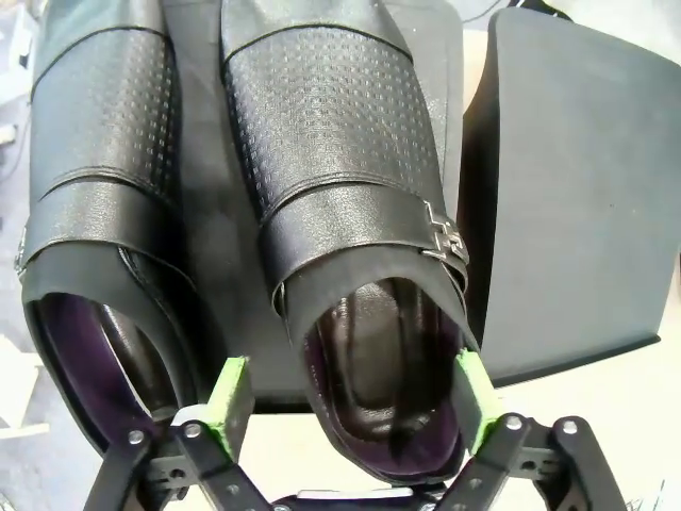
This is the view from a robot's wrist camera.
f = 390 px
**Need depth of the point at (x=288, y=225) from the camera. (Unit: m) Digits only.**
0.119

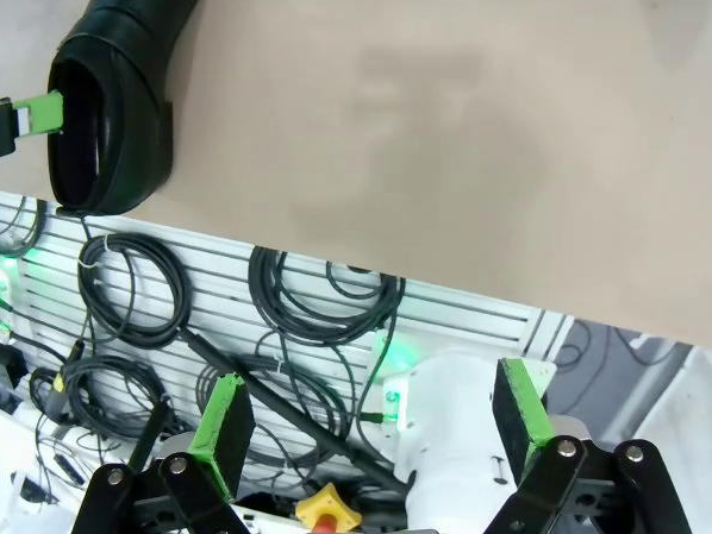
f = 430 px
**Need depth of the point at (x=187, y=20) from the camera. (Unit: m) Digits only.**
0.266

